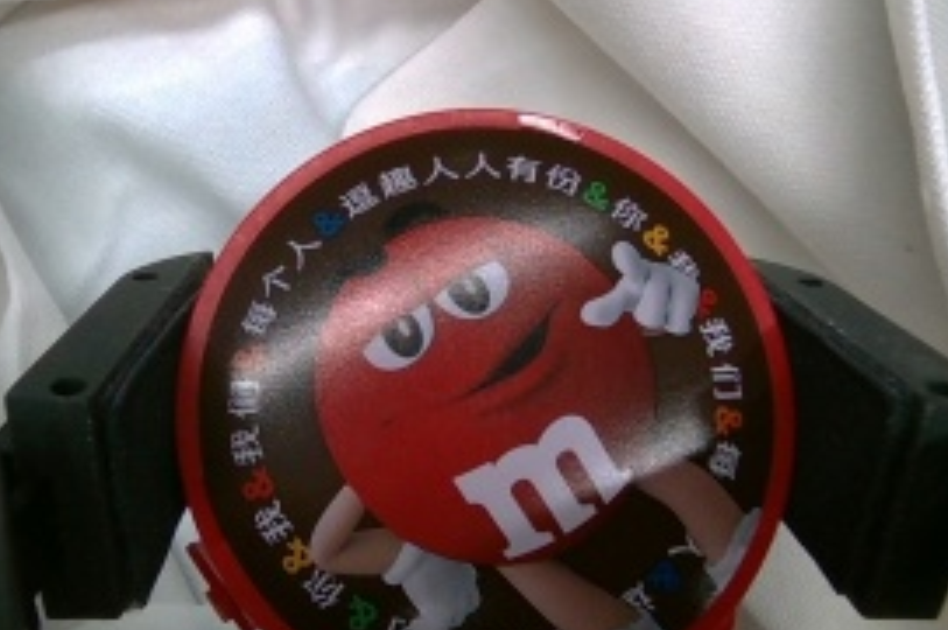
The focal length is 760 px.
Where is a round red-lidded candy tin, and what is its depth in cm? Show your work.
Location: (484, 379)
Endpoints: (180, 416), (788, 416)
Size in the image = 788 − 180 = 608 px
Actual size ≈ 5.7 cm
Distance from the camera = focal length × actual size / size in the image = 760 × 5.7 / 608 = 7.1 cm
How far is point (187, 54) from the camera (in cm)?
16.8
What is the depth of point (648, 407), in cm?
6.9
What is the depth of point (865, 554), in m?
0.073
